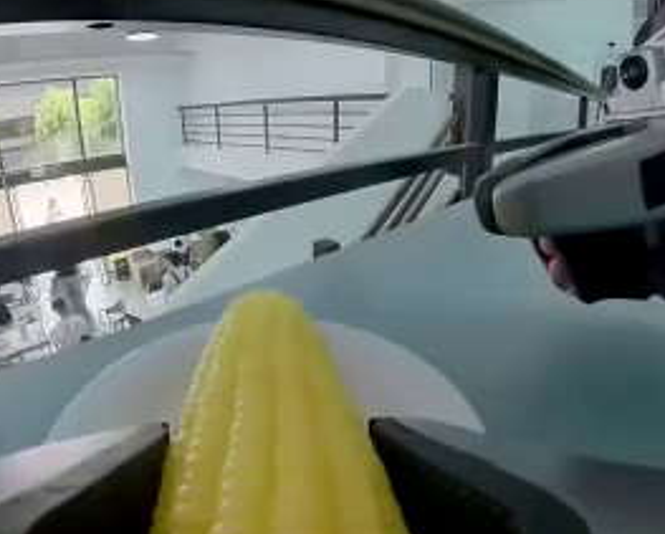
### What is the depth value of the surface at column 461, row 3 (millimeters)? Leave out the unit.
4701

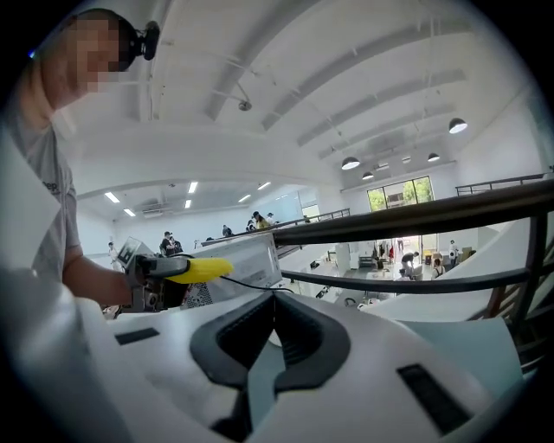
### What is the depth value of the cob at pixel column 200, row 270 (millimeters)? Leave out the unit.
216

